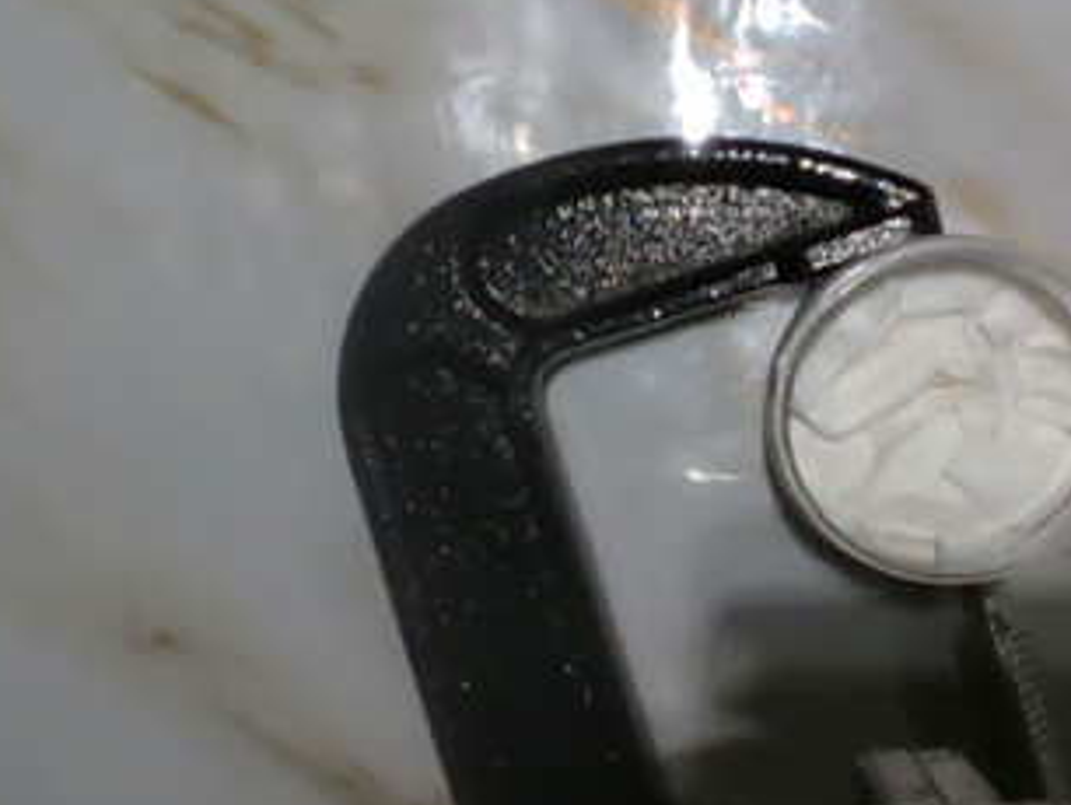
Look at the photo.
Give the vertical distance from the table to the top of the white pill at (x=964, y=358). approx. 56 millimeters
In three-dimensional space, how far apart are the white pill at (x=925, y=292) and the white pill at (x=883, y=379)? approx. 18 millimeters
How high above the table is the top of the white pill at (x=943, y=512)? approx. 56 millimeters
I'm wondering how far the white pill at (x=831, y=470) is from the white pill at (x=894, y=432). approx. 14 millimeters
